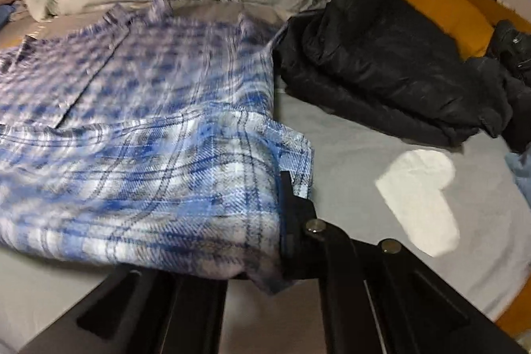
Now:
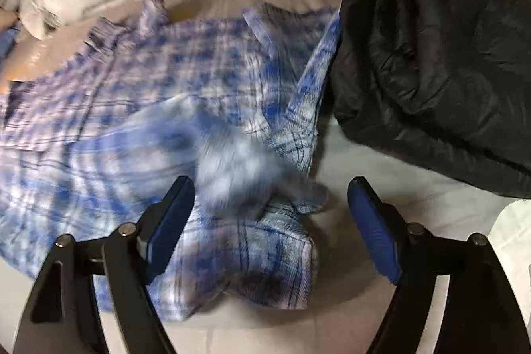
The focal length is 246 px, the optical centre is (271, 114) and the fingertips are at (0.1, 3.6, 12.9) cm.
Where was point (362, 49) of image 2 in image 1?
[299, 38]
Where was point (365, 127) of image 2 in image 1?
[297, 77]
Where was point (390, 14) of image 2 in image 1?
[317, 23]
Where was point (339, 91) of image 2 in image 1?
[283, 57]
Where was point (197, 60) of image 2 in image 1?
[193, 39]
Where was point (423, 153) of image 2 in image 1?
[334, 98]
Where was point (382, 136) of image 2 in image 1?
[307, 84]
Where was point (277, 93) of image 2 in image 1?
[249, 60]
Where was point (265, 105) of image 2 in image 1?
[239, 67]
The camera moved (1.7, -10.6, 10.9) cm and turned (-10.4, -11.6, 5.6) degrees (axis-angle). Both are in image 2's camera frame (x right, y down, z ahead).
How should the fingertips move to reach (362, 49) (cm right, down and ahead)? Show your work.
Same point in image 1: (299, 38)
Lens distortion: small
Without the rotation = (299, 38) rotated by (10.4, 11.6, -5.6) degrees = (345, -25)
Parallax in y = -25 - 49 = -74 px
Pixels from centre = -25 - 114 = -139 px
Depth = (focal length · move down - pixels from centre · move ahead) / parallax = (246 · (-10.6) - (-139) · 10.9) / (-74) = (-2607.6 - (-1515.1)) / (-74) = -1092.5 / (-74) = 14.8 cm
Right of the camera ≈ 5.8 cm
Down from the camera ≈ -4.2 cm
Offset = (right, down, depth) - fingertips = (5.8, -4.2, 14.8) - (0.1, 3.6, 12.9) = (5.7, -7.8, 1.9) cm
Between the fingers? no
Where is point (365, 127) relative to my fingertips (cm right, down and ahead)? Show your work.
Same point in image 1: (297, 77)
Lens distortion: small
Without the rotation = (297, 77) rotated by (10.4, 11.6, -5.6) degrees = (345, 22)
Parallax in y = 22 - 127 = -105 px
Pixels from centre = 22 - 114 = -92 px
Depth = (focal length · move down - pixels from centre · move ahead) / parallax = (246 · (-10.6) - (-92) · 10.9) / (-105) = (-2607.6 - (-1002.8)) / (-105) = -1604.8 / (-105) = 15.3 cm
Right of the camera ≈ 6.2 cm
Down from the camera ≈ 0.8 cm
Offset = (right, down, depth) - fingertips = (6.2, 0.8, 15.3) - (0.1, 3.6, 12.9) = (6.1, -2.8, 2.4) cm
Between the fingers? no
